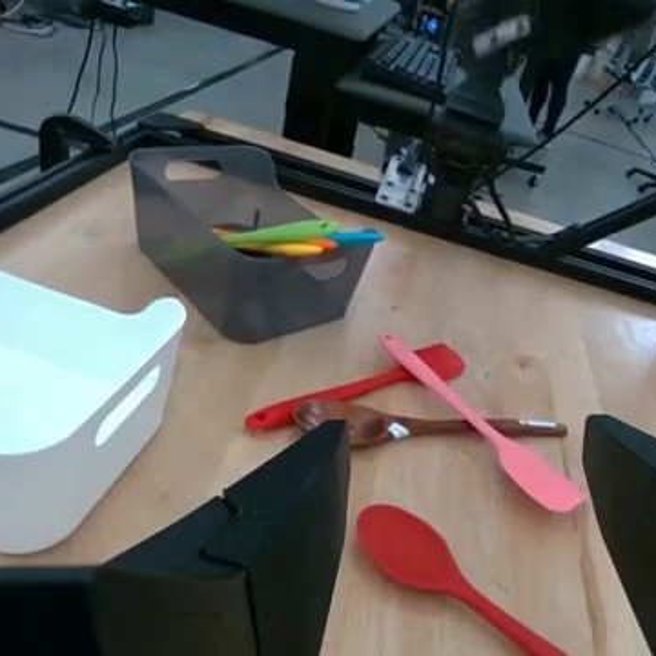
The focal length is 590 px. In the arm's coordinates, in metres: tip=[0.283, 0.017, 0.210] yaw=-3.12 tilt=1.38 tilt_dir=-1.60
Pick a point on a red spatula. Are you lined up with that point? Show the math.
Red spatula: at (348, 394)
Where the gripper would land if lowered straight down: below the image
Gap right in the image ≈ 0.000 m
Gap up in the image ≈ 0.264 m
Image right, in the arm's axes = (cos(yaw), sin(yaw)) = (cos(-3.12), sin(-3.12)) = (-1.000, -0.022)
Image up, in the arm's axes = (-sin(yaw), cos(yaw)) = (0.022, -1.000)
Move = gap right × image right + gap up × image up = 0.000 × (-1.000, -0.022) + 0.264 × (0.022, -1.000) = (0.006, -0.264) m
New position = tip + move = (0.283, 0.017) + (0.006, -0.264) = (0.289, -0.247) m
Distance to move = √(0.006² + (-0.264)²) = 0.264 m
Lined up (within 0.02 m)? 0.264 ≥ 0.02, so no
